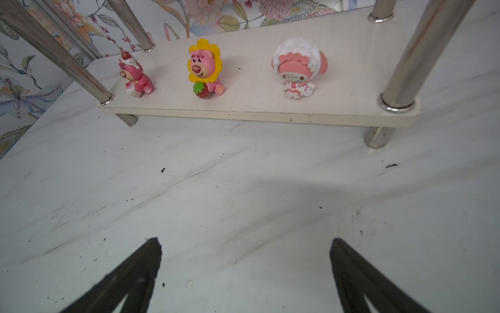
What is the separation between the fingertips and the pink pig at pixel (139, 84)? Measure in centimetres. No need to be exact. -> That's about 31 centimetres.
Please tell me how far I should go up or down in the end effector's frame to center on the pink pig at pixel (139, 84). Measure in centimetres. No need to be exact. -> You'd move 4 centimetres up.
